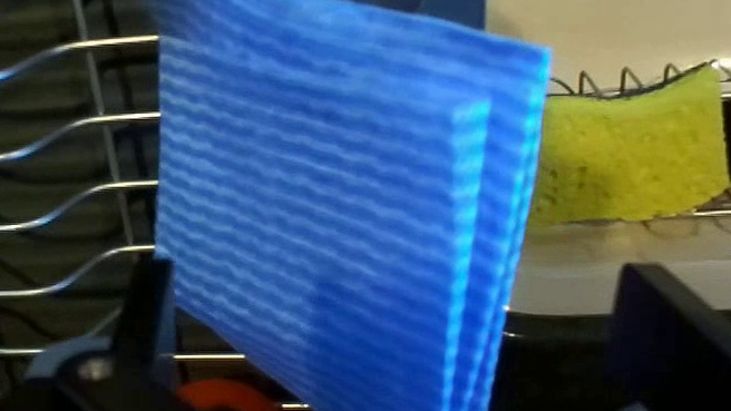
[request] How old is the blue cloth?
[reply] Can't tell from the photo.
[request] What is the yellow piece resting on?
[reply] A metal wire holder.
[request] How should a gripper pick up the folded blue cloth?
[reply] Pinch its folded layers together gently but firmly, then lift it clear of the wire rack.
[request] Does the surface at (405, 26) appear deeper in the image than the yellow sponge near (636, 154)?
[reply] no
